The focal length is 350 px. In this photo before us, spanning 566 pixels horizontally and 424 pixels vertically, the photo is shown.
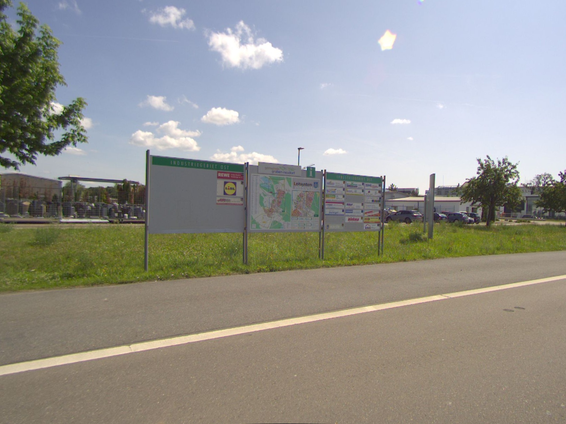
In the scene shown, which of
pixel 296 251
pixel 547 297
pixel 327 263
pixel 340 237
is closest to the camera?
pixel 547 297

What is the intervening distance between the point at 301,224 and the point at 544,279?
245 inches

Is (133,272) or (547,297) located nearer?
(547,297)

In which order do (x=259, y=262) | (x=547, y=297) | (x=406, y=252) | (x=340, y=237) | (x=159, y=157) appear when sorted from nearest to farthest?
(x=547, y=297) → (x=159, y=157) → (x=259, y=262) → (x=406, y=252) → (x=340, y=237)

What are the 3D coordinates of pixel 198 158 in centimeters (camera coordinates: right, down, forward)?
(-214, -131, 890)

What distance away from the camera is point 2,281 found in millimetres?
6833

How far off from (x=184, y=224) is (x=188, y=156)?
5.38 ft

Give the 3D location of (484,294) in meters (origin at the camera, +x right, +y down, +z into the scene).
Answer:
(3.87, 1.52, 6.61)

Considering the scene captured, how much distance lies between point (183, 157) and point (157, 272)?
2.78 meters

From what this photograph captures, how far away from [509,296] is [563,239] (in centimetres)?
1574

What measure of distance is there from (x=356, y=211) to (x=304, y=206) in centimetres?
208

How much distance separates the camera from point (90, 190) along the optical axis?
57039mm

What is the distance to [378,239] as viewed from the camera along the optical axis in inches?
571

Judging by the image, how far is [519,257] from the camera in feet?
40.6

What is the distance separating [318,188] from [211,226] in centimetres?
356

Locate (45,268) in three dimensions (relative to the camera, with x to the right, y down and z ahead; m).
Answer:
(-5.28, 1.20, 7.82)

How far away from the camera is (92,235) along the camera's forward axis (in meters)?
10.9

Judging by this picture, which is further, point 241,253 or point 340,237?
point 340,237

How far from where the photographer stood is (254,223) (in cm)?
975

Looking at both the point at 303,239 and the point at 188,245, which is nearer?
the point at 188,245

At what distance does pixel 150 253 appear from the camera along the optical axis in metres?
9.44

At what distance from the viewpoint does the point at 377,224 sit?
1210cm

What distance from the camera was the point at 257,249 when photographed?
35.6 feet
